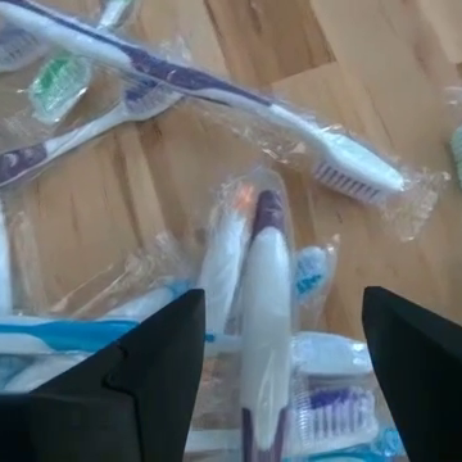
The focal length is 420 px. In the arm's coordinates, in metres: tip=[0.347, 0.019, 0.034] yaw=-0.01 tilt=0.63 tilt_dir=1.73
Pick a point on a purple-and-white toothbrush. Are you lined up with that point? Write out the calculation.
Purple-and-white toothbrush: pixel (263, 302)
Where the gripper would land if lowered vertically: (294, 307)
Error right in the picture ~ -0.009 m
Error up in the picture ~ 0.002 m
Picture right, in the arm's axes = (cos(yaw), sin(yaw)) = (cos(-0.01), sin(-0.01)) = (1.000, -0.010)
Picture up, in the arm's axes = (-sin(yaw), cos(yaw)) = (0.010, 1.000)
Move = error right * picture right + error up * picture up = -0.009 * (1.000, -0.010) + 0.002 * (0.010, 1.000) = (-0.009, 0.002) m
Target = tip + move = (0.347, 0.019) + (-0.009, 0.002) = (0.338, 0.021) m
Distance to move = sqrt((-0.009)**2 + 0.002**2) = 0.009 m
Lined up (within 0.02 m)? 0.009 < 0.02, so yes
